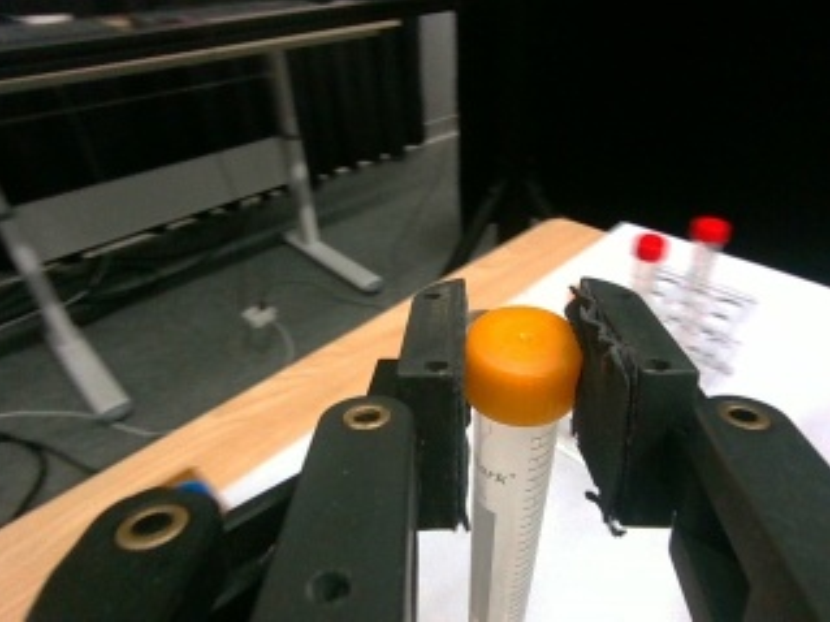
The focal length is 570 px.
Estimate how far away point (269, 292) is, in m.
1.722
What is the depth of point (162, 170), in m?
1.511
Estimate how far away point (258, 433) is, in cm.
43.3
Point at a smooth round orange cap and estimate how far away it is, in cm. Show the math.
Position in the image: (524, 357)
Endpoints: (524, 308), (524, 425)
Apparent size = 425 - 308 = 117 px
True size ≈ 1.9 cm
Distance = focal length × true size / apparent size = 570 × 1.9 / 117 = 9.3 cm
